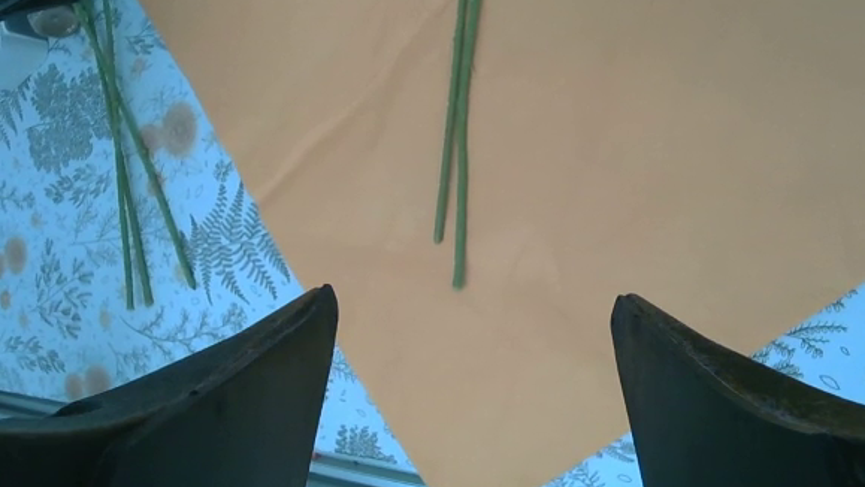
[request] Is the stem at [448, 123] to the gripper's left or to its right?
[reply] left
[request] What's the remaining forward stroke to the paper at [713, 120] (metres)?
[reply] about 0.165m
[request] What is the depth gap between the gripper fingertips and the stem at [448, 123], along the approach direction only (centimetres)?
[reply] about 21.4cm
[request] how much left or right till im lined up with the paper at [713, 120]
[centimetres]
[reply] 12.6cm right
